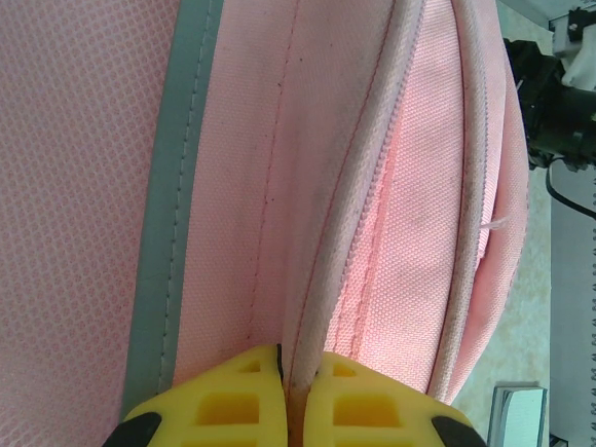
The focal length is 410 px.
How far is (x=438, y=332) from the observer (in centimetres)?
10.8

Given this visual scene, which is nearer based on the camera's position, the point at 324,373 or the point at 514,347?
the point at 324,373

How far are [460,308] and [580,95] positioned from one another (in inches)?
12.61

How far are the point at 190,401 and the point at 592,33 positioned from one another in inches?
16.90

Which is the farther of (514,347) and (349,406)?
(514,347)

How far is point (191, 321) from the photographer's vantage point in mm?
98

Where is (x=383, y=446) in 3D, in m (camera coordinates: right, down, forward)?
(0.013, 0.033, 0.059)

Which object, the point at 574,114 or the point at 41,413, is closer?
the point at 41,413

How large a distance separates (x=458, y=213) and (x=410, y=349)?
0.038 metres

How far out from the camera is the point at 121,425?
0.061 meters

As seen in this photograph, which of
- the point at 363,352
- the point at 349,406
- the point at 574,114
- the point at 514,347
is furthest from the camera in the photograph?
the point at 514,347

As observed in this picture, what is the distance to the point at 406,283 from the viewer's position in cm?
10.3

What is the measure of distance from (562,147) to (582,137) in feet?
0.055

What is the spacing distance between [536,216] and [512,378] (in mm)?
248

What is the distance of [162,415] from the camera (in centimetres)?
6.3

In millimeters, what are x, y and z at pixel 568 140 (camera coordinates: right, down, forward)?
(223, -69, 332)

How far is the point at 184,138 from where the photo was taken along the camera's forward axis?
104mm

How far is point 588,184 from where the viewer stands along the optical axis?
68.2cm

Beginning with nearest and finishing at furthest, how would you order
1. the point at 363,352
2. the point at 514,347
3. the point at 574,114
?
the point at 363,352
the point at 574,114
the point at 514,347

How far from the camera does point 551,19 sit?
66.3cm

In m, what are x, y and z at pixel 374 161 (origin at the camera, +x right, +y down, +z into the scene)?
(0.014, -0.011, 0.075)

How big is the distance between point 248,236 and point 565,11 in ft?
2.609

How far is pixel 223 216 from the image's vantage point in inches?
4.07
